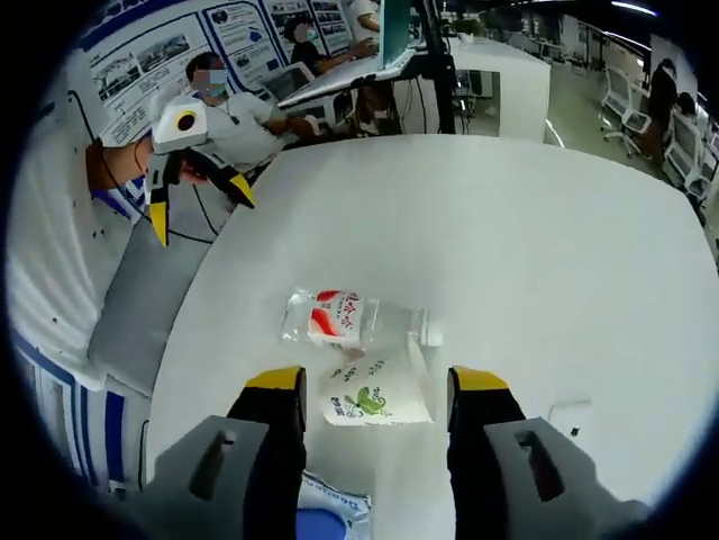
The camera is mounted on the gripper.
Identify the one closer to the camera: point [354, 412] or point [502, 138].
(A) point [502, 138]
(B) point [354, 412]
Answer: B
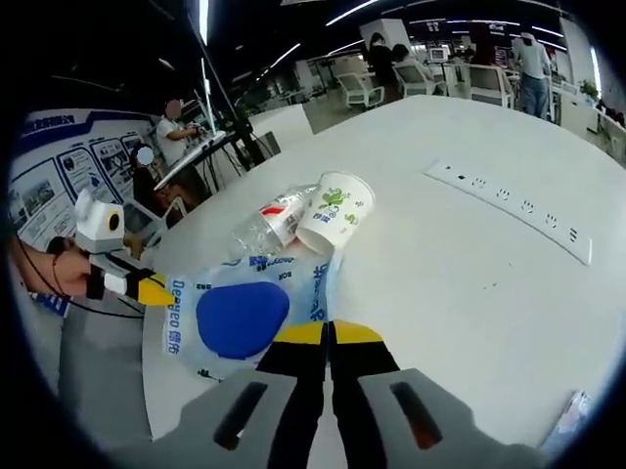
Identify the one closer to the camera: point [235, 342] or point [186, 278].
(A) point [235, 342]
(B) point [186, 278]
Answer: A
